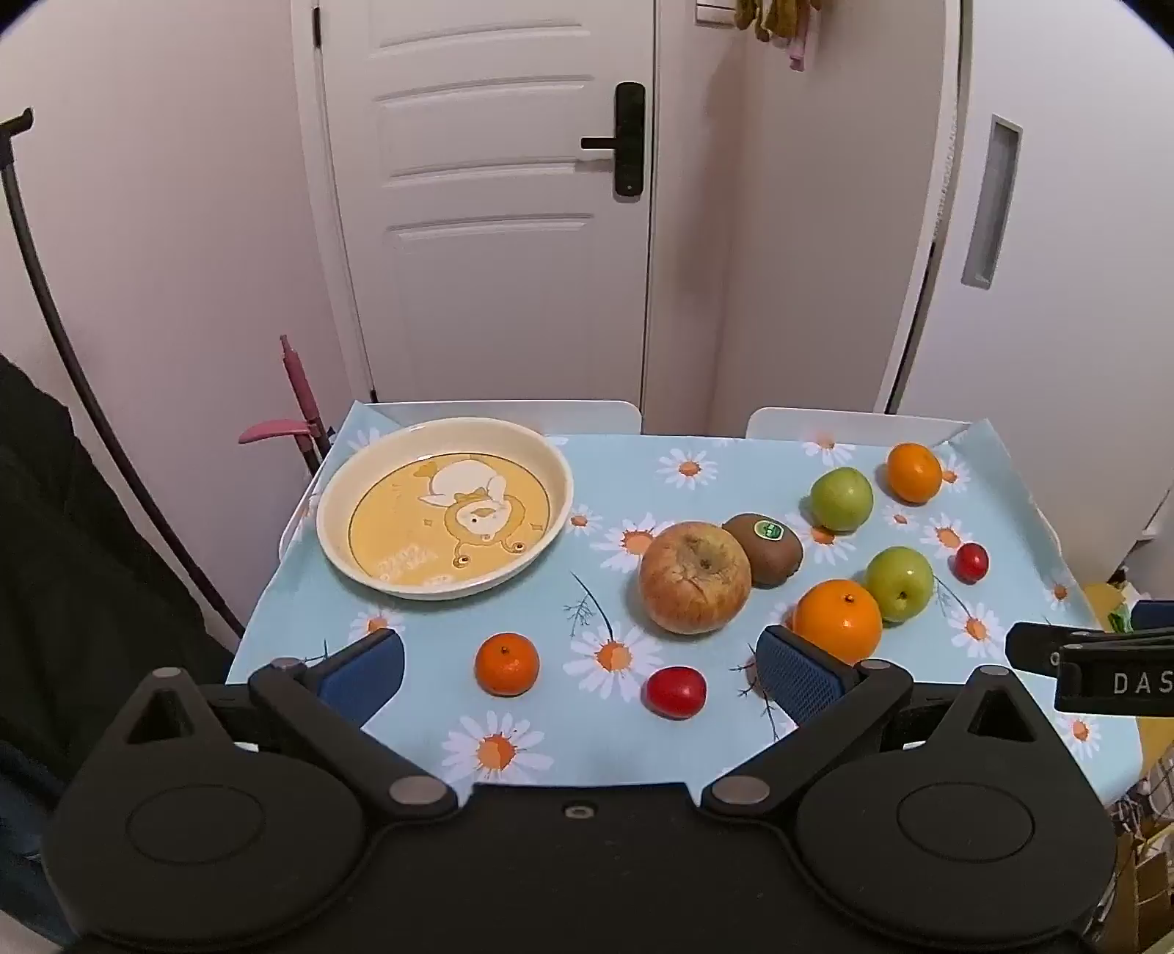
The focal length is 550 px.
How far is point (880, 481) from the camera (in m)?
0.473
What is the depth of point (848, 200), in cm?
56.1
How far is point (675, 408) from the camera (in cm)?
151.4
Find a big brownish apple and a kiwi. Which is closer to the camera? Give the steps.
Big brownish apple: pixel (694, 578), depth ≈ 31.7 cm
Kiwi: pixel (765, 549), depth ≈ 36.5 cm
Depths: 31.7 < 36.5
Closer to the camera: big brownish apple
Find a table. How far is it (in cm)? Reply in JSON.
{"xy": [808, 456], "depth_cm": 49.5}
